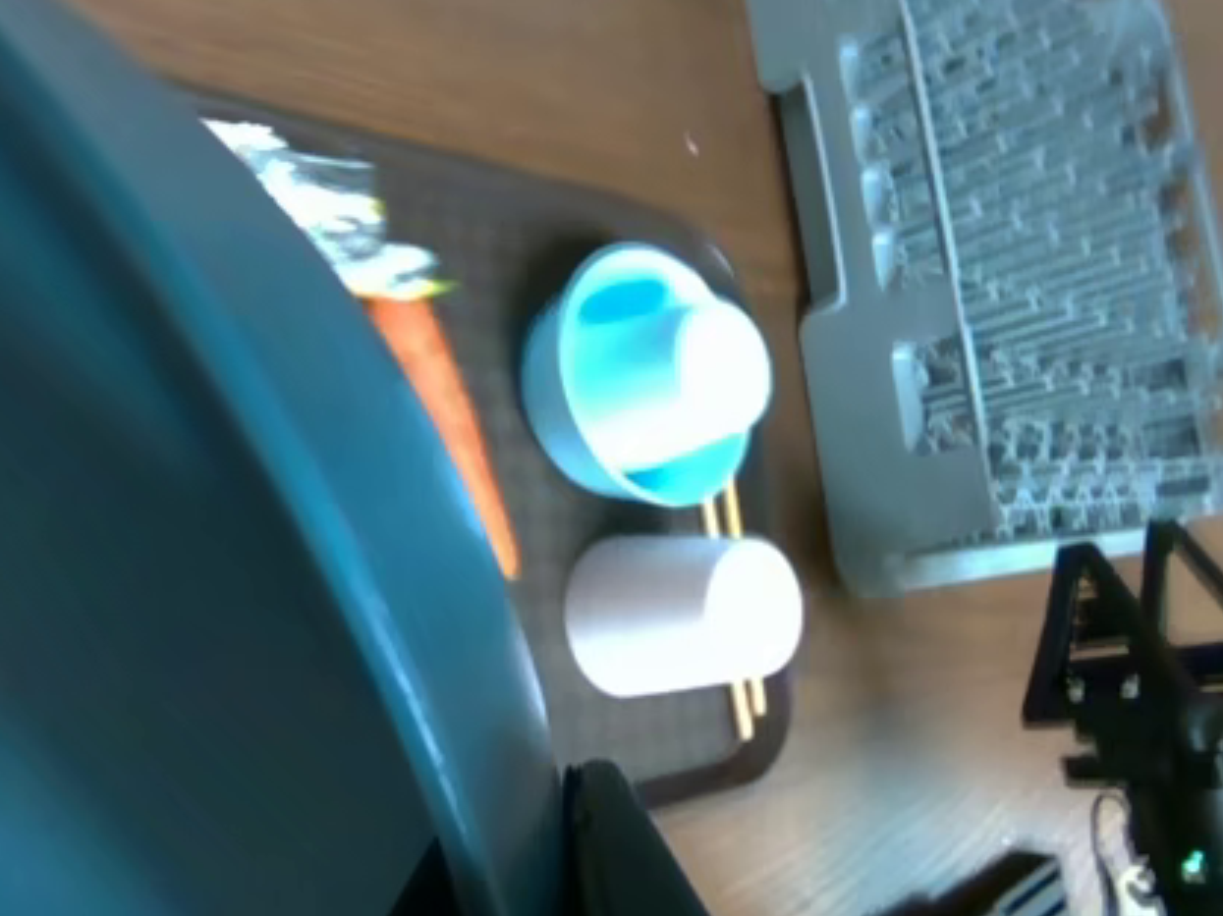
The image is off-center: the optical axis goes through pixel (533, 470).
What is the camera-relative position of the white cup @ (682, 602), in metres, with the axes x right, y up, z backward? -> (0.061, -0.055, -0.399)
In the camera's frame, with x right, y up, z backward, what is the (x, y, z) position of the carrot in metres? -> (-0.049, 0.060, -0.385)
